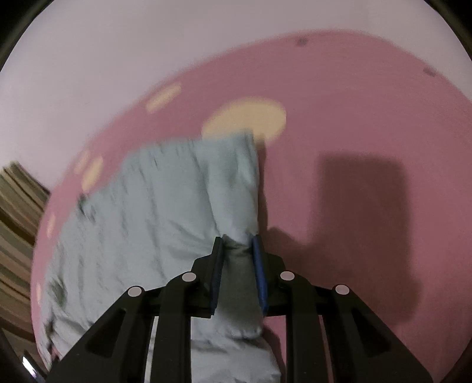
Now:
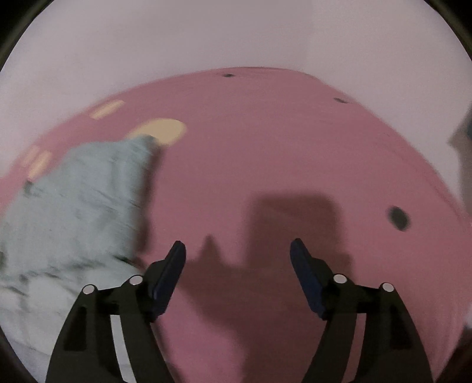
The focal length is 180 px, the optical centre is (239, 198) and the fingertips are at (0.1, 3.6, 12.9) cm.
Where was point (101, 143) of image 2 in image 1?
[165, 143]
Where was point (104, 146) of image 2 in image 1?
[170, 148]
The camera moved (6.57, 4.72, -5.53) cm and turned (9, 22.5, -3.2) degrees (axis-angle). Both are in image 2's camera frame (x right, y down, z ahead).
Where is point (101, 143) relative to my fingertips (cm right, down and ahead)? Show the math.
In image 1: (165, 143)
Lens distortion: too large to triangulate
Depth by eye ≈ 21.5 cm
Right of the camera ≈ -22.3 cm
Down from the camera ≈ -8.9 cm
Offset = (right, down, depth) - fingertips = (-22.3, -8.9, 21.5) - (0.1, 3.6, 12.9) = (-22.4, -12.5, 8.6) cm
Is that point where the fingertips would close? no
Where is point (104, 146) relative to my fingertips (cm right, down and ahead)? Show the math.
In image 1: (170, 148)
Lens distortion: too large to triangulate
Depth by eye ≈ 19.9 cm
Right of the camera ≈ -19.7 cm
Down from the camera ≈ -7.6 cm
Offset = (right, down, depth) - fingertips = (-19.7, -7.6, 19.9) - (0.1, 3.6, 12.9) = (-19.8, -11.2, 7.0) cm
Is that point where the fingertips would close? no
